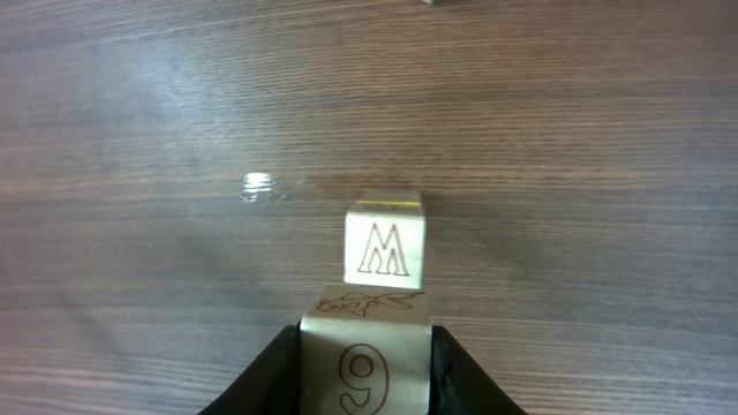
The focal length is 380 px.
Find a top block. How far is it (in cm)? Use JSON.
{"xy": [385, 218], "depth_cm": 14.6}
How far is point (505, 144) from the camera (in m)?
0.22
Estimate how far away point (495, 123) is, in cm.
21.9
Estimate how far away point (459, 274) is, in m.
0.23
